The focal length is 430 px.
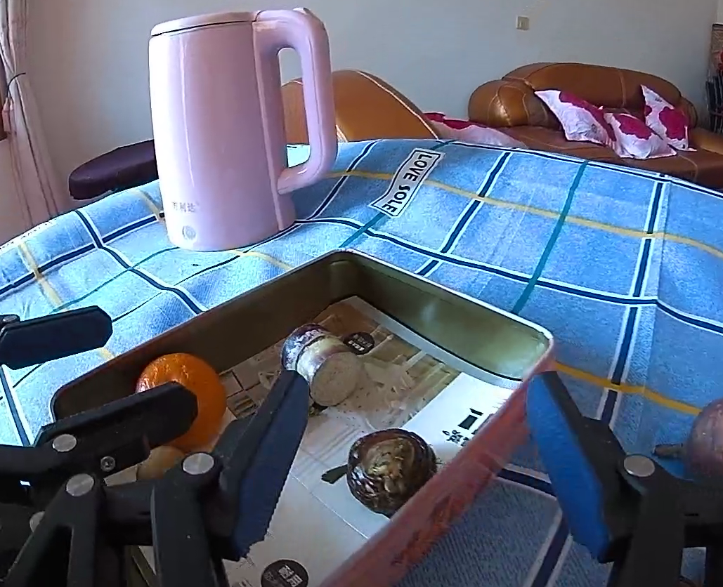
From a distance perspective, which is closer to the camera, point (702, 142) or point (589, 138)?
point (589, 138)

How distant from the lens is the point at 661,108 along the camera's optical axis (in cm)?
219.6

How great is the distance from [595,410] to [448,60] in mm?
2475

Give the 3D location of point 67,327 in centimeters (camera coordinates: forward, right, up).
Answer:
(14.9, -12.3, -1.6)

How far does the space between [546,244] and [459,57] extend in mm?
2351

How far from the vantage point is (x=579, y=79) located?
2.198 m

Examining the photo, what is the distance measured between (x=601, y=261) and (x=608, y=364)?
104 millimetres

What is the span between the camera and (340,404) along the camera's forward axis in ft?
0.717

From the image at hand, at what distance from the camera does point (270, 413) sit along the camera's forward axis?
9.8 cm

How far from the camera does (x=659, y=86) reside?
2336mm

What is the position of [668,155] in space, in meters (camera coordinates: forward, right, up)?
(1.978, 1.795, 0.803)

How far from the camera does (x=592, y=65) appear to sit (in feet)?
7.428

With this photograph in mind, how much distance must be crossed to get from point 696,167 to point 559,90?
0.979 meters

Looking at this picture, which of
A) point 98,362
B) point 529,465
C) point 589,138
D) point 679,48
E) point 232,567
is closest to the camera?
point 232,567

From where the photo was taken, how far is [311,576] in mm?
139

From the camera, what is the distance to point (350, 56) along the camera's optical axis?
2050 millimetres

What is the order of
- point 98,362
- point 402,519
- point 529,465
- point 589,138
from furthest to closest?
1. point 589,138
2. point 98,362
3. point 529,465
4. point 402,519

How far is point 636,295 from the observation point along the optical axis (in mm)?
253

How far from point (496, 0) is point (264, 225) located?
2.529 m

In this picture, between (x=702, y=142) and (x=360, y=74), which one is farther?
(x=702, y=142)

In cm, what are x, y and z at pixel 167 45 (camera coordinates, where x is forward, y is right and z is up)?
(30.6, -17.8, 21.1)

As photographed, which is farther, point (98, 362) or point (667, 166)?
point (667, 166)

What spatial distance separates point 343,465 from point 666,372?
18.4 centimetres
